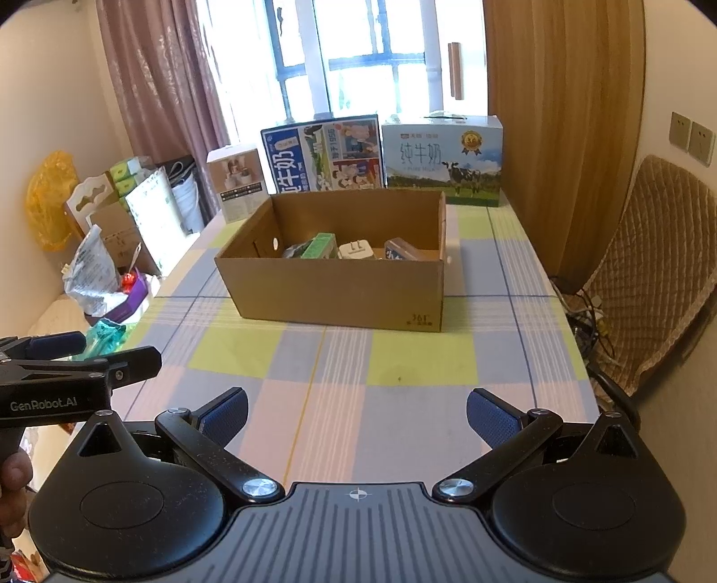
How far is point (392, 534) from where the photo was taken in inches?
1.80

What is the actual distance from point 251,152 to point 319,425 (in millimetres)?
651

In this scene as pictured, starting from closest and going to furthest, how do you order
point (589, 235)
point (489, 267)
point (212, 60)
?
point (489, 267)
point (589, 235)
point (212, 60)

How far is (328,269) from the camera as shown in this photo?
0.44 meters

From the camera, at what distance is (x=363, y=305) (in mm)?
473

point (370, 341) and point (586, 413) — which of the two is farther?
point (370, 341)

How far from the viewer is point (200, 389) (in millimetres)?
455

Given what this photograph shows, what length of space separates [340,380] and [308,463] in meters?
0.12

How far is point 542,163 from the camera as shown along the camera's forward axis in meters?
0.76

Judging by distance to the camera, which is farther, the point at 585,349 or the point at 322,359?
the point at 585,349

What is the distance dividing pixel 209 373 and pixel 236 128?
5.170 feet

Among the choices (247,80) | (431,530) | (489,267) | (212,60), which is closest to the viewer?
(431,530)

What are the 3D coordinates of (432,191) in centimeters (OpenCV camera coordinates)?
(12.7, -20.2, 54.2)

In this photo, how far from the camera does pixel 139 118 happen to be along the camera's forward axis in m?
1.45

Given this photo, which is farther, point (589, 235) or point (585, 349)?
point (589, 235)

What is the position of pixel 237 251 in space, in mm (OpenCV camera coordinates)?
(-198, -97, 526)

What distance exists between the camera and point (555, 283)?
3.351 ft

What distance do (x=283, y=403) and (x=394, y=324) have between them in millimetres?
193

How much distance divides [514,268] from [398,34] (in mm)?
2907

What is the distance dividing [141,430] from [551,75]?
0.97 metres

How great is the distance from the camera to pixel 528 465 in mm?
66

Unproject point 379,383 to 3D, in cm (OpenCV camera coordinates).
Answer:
(2.8, 9.6, 43.2)

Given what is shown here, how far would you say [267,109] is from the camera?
2640mm
